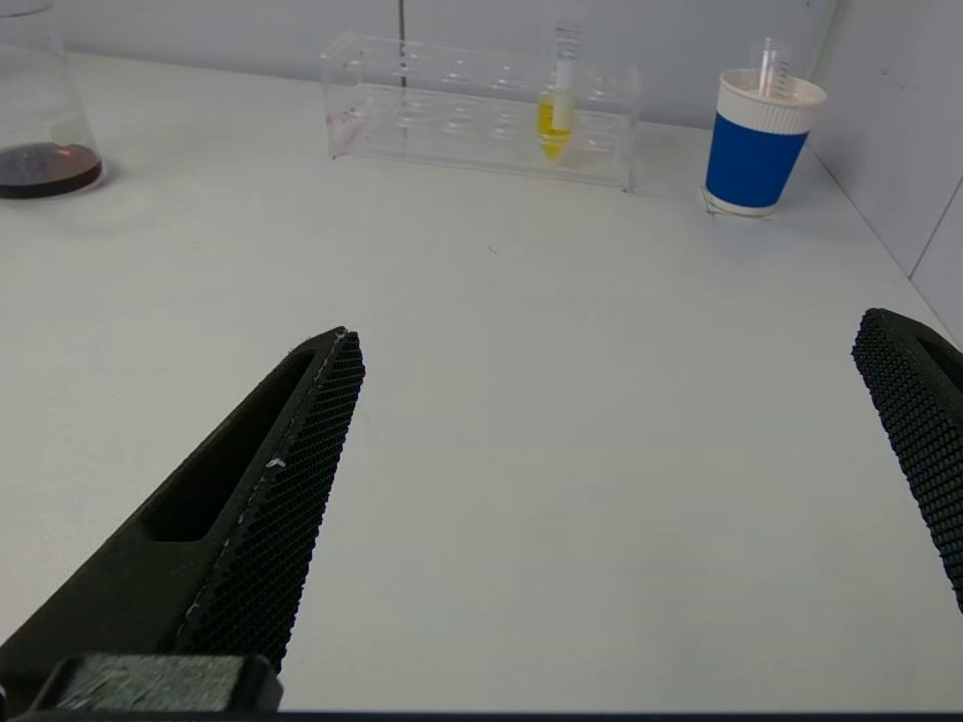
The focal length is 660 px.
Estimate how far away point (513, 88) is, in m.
0.649
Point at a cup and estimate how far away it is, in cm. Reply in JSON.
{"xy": [764, 123], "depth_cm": 45.6}
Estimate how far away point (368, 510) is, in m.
0.256
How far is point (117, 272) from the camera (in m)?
0.357
